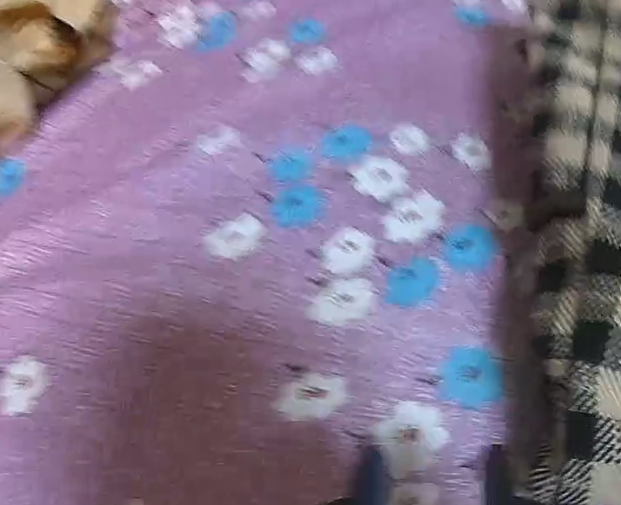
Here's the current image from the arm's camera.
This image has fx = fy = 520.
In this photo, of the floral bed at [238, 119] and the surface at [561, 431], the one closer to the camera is the surface at [561, 431].
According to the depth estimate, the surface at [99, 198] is twenty-three centimetres from the camera.
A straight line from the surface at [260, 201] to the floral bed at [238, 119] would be six centimetres long.
